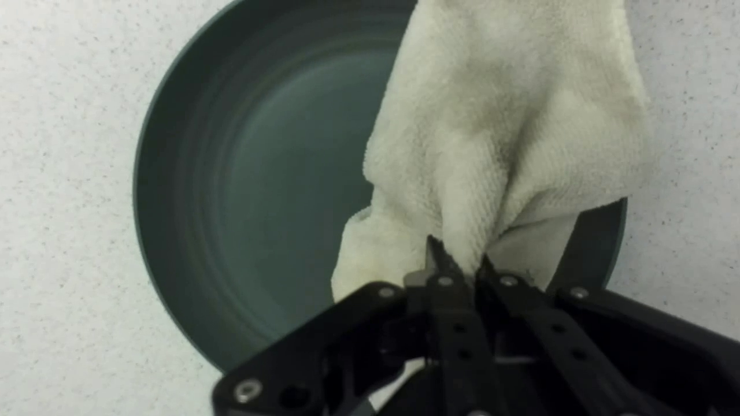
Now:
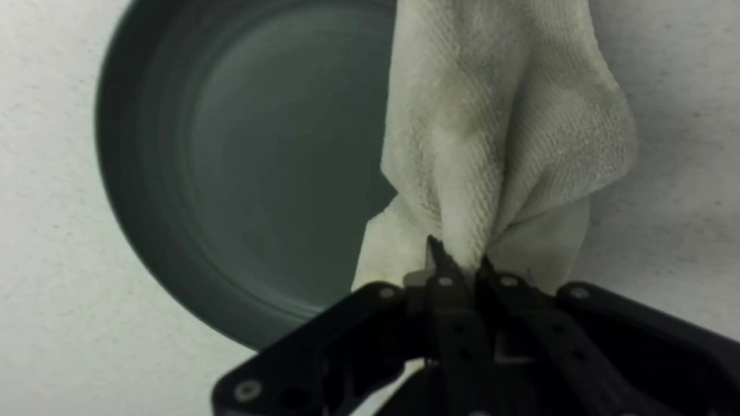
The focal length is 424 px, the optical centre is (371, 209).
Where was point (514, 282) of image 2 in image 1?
on the gripper
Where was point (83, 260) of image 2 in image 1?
[13, 235]
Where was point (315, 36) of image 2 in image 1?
[364, 69]
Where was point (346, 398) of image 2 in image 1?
on the gripper
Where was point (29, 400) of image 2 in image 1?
out of view
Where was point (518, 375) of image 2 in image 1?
on the gripper
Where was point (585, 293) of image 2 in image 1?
on the gripper
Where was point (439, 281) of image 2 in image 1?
on the gripper
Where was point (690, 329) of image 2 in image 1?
on the gripper
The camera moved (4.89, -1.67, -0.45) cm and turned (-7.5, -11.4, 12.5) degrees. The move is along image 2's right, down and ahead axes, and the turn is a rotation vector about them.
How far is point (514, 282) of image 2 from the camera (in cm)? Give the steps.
In image 1: it moves with the camera, so can't triangulate
Depth by eye: about 12.7 cm
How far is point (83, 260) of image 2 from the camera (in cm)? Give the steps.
In image 1: (13, 235)
Lens distortion: small
Without the rotation = (13, 235) rotated by (7.5, 11.4, -12.5) degrees = (146, 238)
Disparity in x = 146 - 83 = 63 px
Pixels from centre = 146 - 371 = -225 px
Depth = (focal length * move right - pixels from centre * move ahead) / disparity = (424 * 4.89 - (-225) * (-0.45)) / 63 = (2073.36 - 101.25) / 63 = 1972.11 / 63 = 31.3 cm
